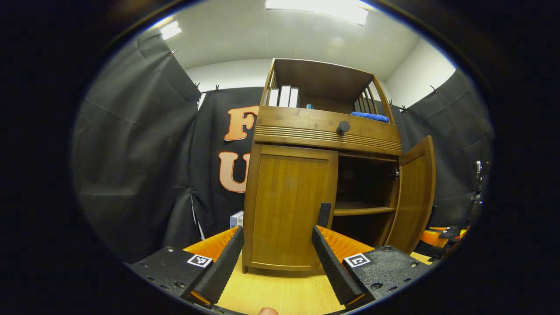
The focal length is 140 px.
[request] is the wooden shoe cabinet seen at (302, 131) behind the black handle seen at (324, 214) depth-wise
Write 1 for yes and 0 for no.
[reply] 1
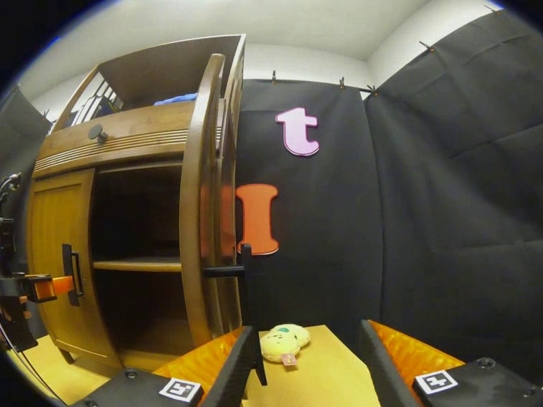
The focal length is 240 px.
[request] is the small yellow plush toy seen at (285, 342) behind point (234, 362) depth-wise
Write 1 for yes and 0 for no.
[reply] 1
